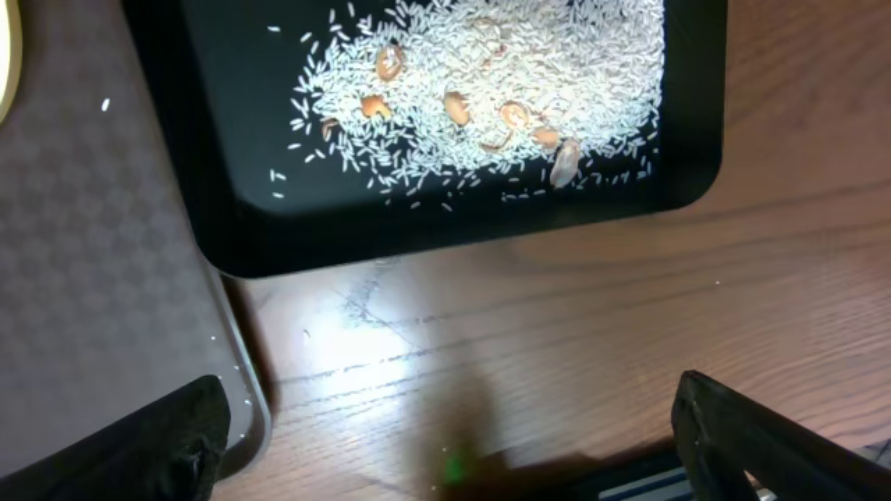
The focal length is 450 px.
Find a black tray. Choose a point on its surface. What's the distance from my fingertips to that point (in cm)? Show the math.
Where the fingertips would meet: at (440, 414), depth ≈ 9.5 cm
Black tray: at (460, 228), depth ≈ 26.4 cm
Forward = object depth - fingertip depth = 26.4 - 9.5 = 16.9 cm
Right of the fingertips ≈ 1.1 cm
Down from the fingertips ≈ -4.6 cm
Straight-line distance = √(forward² + right² + down²) = √(16.9² + 1.1² + (-4.6)²) = 17.5 cm
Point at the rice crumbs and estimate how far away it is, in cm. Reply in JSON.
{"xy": [474, 70], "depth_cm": 24.6}
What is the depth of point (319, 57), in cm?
23.8
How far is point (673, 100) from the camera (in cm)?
25.8
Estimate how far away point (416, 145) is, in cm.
25.5
